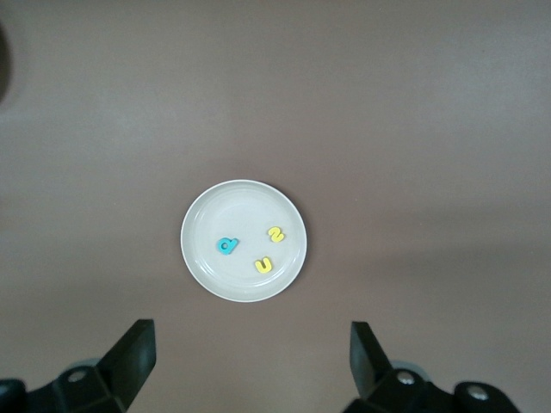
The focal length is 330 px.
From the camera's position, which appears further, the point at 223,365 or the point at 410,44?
the point at 223,365

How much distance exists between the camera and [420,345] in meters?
0.552

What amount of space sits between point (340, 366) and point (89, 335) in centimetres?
44.9

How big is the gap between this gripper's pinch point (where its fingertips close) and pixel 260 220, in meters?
0.371

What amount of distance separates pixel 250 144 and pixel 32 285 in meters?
0.464

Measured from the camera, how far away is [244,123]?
20.24 inches

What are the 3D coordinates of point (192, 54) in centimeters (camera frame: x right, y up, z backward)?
(-12.9, 23.2, -50.2)

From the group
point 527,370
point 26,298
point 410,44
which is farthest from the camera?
point 26,298

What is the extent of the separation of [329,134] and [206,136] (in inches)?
7.52

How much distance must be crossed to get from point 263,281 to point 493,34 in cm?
50.0

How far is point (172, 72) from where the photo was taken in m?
0.508

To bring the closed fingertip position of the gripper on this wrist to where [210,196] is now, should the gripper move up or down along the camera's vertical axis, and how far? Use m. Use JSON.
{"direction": "up", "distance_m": 0.077}

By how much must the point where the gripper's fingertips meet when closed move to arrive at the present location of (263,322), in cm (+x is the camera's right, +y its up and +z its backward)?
(-1.3, -13.5, -40.3)

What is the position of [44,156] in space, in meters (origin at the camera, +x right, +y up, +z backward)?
(-0.385, 0.085, -0.545)

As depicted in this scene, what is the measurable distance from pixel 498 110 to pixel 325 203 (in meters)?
0.287

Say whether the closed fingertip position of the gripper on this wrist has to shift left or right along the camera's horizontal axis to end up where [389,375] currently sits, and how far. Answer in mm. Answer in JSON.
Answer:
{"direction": "right", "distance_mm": 47}

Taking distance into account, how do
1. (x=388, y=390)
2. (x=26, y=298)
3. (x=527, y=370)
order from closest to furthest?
1. (x=388, y=390)
2. (x=527, y=370)
3. (x=26, y=298)

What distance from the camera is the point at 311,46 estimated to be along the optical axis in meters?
0.489

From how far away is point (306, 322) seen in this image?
561 mm

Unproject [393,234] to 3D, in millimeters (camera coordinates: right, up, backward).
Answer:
(182, -42, -526)

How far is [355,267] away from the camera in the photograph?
53.9 centimetres

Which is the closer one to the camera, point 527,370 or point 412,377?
point 412,377

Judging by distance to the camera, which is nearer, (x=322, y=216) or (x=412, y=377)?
(x=412, y=377)

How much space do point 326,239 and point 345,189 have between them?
0.279 feet

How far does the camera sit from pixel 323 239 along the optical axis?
21.07 inches

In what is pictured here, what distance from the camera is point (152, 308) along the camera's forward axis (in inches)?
22.72

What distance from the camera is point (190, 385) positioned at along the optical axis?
23.50 inches
